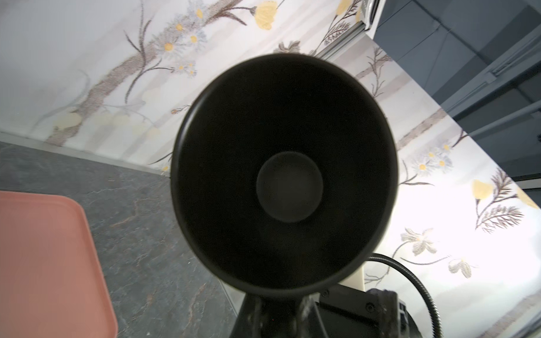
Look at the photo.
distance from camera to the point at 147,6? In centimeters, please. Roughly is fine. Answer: 38 cm.
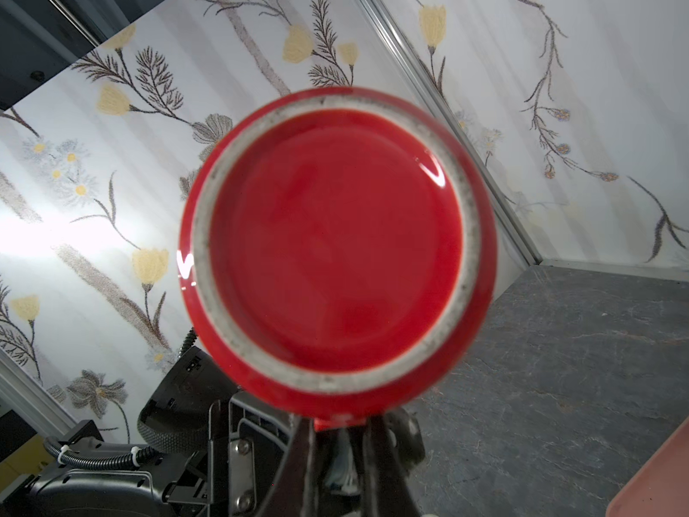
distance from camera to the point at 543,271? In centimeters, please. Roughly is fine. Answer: 70 cm.
